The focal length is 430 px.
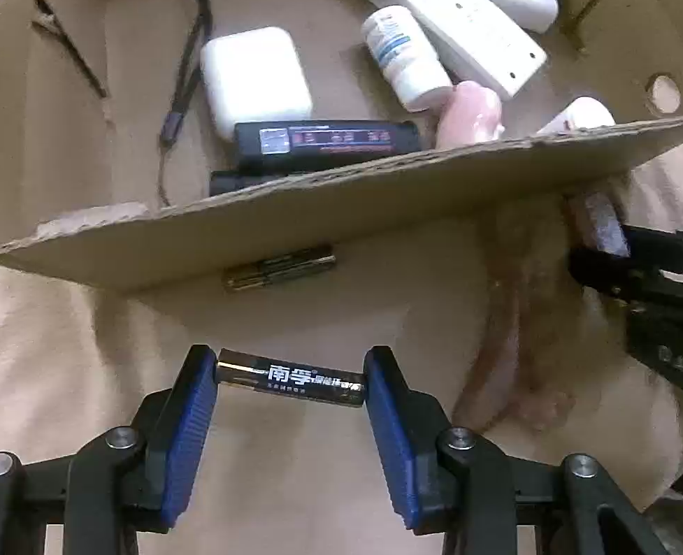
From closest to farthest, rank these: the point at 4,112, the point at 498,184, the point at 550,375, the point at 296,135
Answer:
the point at 4,112 < the point at 498,184 < the point at 296,135 < the point at 550,375

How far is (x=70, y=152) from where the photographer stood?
123mm

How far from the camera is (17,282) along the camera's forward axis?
0.502 ft

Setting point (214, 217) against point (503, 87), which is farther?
point (503, 87)

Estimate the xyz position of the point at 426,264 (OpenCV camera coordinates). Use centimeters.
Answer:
(3.6, -0.5, 18.2)

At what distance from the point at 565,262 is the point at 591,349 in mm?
46

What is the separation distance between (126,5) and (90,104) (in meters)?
0.078

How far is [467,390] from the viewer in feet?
0.579

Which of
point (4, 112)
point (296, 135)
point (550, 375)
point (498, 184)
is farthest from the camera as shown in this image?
point (550, 375)

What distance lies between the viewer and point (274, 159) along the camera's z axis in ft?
0.518

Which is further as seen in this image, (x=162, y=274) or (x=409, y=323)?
(x=409, y=323)

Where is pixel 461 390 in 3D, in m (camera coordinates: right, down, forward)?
(0.052, 0.049, 0.176)

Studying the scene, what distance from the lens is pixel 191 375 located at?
0.330 ft

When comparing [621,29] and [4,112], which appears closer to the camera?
[4,112]

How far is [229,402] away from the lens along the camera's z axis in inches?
6.38

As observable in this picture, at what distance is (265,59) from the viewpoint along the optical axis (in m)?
0.165

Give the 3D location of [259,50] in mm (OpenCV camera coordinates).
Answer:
(-34, -97, 165)

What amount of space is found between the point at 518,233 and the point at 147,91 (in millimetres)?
187

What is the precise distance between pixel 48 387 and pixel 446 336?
173 mm

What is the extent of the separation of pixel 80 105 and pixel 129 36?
6.9cm

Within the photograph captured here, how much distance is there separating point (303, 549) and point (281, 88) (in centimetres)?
19.5

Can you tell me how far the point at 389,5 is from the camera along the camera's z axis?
7.44 inches

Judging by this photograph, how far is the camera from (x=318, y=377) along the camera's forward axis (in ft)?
0.387
